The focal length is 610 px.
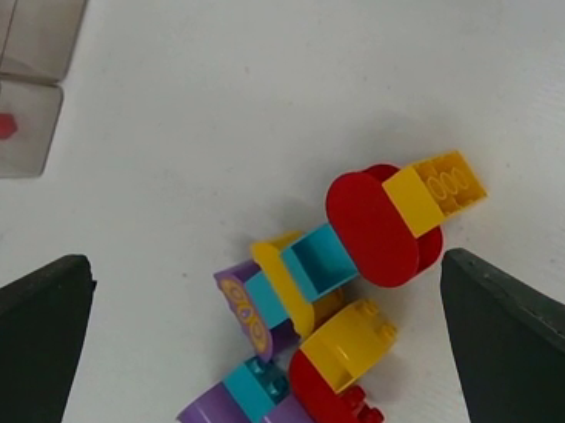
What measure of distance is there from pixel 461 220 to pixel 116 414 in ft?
0.971

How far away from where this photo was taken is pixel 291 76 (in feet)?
1.254

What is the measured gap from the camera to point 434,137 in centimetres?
34.8

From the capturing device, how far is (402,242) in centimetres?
29.9

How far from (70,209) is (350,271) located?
9.97 inches

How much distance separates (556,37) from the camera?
0.315m

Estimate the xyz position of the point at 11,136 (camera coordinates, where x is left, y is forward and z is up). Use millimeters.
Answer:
(197, 439, 55)

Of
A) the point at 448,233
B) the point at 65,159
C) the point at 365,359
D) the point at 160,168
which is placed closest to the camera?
the point at 365,359

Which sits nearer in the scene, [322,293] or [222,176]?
[322,293]

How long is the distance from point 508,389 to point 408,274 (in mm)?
196

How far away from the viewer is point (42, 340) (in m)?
0.121

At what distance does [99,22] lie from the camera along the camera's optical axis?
0.446 meters

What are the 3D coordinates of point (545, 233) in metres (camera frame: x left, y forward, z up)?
(-0.141, 0.324, -0.011)

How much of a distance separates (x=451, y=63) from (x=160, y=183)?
214 millimetres

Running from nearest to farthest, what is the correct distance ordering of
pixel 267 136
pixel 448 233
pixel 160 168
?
pixel 448 233
pixel 267 136
pixel 160 168

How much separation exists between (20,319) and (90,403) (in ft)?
1.308

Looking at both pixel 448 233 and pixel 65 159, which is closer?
pixel 448 233

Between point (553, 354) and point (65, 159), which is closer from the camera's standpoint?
point (553, 354)

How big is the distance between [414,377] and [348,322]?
71 mm

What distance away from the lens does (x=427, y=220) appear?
288mm

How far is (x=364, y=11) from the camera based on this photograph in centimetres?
35.9

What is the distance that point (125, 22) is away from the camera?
1.430ft

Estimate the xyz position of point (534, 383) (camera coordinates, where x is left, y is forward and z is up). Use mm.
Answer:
(-39, 95, -27)
